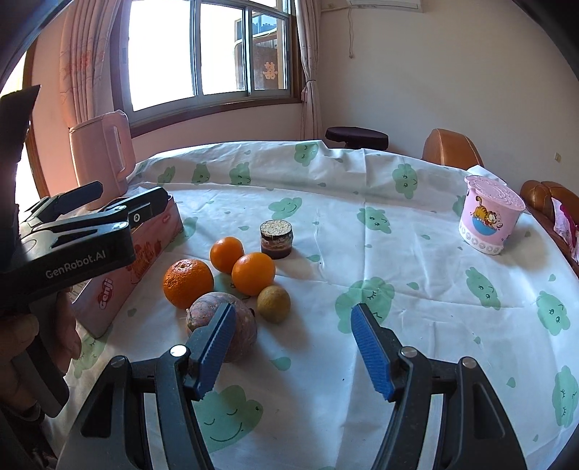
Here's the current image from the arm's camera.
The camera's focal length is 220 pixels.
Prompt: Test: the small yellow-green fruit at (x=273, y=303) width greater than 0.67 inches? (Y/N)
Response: Y

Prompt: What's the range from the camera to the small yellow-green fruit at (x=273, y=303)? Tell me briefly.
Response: From the lens, the small yellow-green fruit at (x=273, y=303) is about 0.161 meters away.

